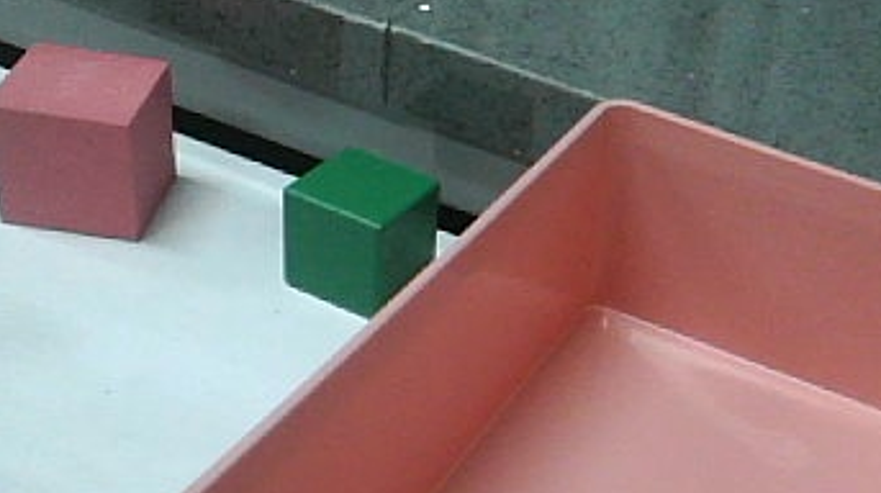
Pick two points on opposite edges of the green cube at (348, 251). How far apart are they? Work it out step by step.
Real size: about 6.7 cm
Edge pixels: (329, 302), (382, 160)
Size in pixels = sqrt((382 - 329)^2 + (302 - 160)^2) = 152 px
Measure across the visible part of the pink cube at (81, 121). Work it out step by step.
Real size: about 8.1 cm
Edge pixels: (67, 230), (91, 52)
Size in pixels = sqrt((91 - 67)^2 + (230 - 52)^2) = 180 px
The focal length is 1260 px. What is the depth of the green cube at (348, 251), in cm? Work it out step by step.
Distance = focal length * real size / size in pixels = 1260 * 6.7 / 152 = 55.5 cm
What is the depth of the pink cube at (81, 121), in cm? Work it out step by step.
Distance = focal length * real size / size in pixels = 1260 * 8.1 / 180 = 56.7 cm
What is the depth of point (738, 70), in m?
0.594
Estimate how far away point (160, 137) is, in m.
0.581
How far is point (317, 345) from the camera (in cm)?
53.5
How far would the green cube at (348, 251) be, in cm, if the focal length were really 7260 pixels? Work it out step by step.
Distance = focal length * real size / size in pixels = 7260 * 6.7 / 152 = 320.0 cm
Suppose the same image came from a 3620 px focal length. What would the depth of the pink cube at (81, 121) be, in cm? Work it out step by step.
Distance = focal length * real size / size in pixels = 3620 * 8.1 / 180 = 162.9 cm
